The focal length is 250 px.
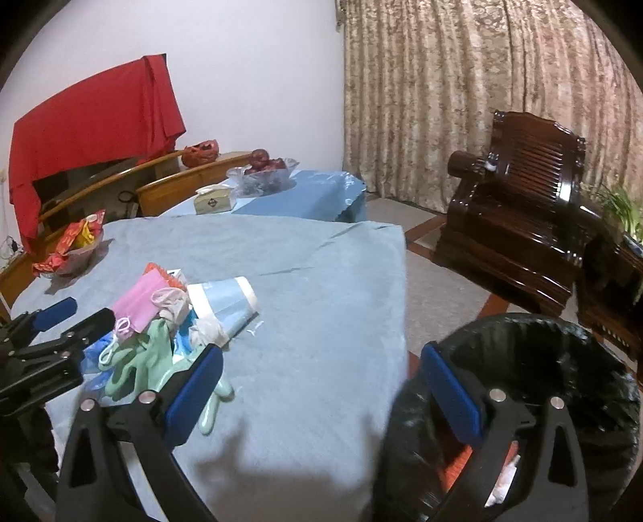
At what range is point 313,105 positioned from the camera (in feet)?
6.37

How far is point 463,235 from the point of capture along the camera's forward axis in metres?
1.09

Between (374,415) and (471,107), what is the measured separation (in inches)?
82.31

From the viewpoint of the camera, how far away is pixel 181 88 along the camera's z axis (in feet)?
3.76

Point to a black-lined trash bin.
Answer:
[562,361]

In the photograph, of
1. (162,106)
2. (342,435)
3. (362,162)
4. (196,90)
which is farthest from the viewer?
(362,162)

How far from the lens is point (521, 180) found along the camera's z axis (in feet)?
3.62

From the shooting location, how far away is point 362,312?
300mm

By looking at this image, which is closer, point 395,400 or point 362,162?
point 395,400

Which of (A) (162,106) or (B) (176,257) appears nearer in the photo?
(B) (176,257)

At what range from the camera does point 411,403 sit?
0.577ft

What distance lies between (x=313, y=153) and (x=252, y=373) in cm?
234.5

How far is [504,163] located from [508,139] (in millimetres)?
179

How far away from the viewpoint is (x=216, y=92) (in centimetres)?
134.1

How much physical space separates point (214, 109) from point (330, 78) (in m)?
1.26

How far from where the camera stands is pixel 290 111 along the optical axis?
6.016 ft

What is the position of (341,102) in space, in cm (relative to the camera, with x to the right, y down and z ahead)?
(20.3, -178.2, 212.3)

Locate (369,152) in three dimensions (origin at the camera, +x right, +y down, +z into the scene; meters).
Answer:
(0.469, -1.210, 2.218)
